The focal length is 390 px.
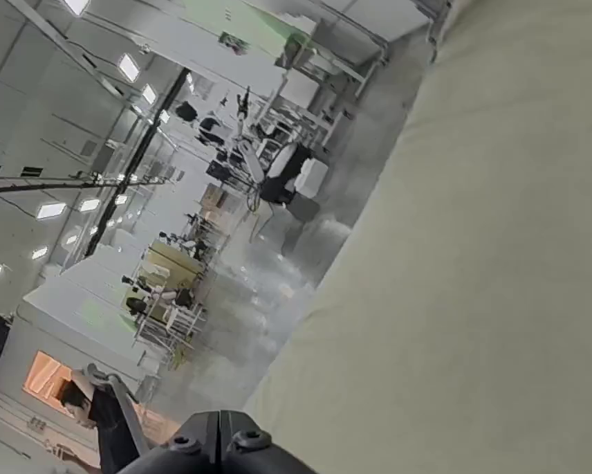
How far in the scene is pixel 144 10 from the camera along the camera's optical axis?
16.607 feet

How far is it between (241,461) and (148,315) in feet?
20.350

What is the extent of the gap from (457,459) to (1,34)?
663.6 centimetres

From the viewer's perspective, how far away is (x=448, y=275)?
0.535m

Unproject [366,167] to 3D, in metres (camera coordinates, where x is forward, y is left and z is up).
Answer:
(2.601, -0.478, 0.459)

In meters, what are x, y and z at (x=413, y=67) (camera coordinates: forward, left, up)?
(2.542, -0.862, 1.166)

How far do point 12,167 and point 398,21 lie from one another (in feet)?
21.665

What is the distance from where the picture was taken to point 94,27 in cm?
528.2

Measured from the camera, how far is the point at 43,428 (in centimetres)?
547.7

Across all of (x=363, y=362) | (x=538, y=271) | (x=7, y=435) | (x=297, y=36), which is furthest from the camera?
(x=7, y=435)

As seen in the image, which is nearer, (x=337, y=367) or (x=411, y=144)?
(x=337, y=367)

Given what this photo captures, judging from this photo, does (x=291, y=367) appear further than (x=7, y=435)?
No

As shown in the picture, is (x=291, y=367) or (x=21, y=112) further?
(x=21, y=112)

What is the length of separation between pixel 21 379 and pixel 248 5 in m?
6.984

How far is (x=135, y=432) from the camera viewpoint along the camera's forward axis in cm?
142.5

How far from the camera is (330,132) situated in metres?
3.727

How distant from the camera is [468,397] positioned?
1.260ft

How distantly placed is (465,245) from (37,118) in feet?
24.029

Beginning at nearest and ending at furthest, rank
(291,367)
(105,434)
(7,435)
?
(291,367) → (105,434) → (7,435)

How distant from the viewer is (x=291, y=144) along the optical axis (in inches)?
156.66

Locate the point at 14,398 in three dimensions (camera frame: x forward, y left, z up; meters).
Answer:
(5.442, 4.986, -3.003)

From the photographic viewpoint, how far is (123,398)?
1490 millimetres

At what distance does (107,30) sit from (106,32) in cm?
29.6
